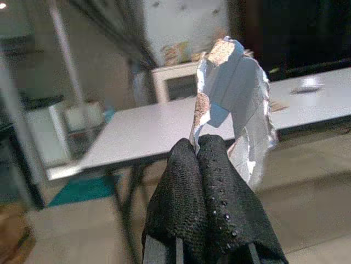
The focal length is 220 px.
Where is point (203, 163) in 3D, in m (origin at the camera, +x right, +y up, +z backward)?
(0.009, -0.011, -0.074)

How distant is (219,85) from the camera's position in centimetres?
12.5

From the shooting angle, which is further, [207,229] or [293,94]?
[293,94]

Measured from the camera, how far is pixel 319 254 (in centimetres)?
93.8

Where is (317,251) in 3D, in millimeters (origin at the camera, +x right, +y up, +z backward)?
(605, -518, -951)

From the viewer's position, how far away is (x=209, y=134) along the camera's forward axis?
10.7 centimetres

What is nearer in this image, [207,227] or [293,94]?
[207,227]

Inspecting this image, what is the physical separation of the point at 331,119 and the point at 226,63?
622 millimetres

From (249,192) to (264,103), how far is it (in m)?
0.064

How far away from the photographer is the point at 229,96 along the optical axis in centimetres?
13.2

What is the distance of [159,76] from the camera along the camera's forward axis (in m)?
1.435

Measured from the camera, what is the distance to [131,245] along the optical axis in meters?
0.730

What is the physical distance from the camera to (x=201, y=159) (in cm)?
7.6

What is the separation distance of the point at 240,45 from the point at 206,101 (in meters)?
0.033

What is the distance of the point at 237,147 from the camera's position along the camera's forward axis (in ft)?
0.419

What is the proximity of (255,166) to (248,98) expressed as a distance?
0.038m

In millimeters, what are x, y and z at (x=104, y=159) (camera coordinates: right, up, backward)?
(-196, -78, -607)

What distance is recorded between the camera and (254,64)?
117 mm

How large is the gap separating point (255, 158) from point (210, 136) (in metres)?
0.034
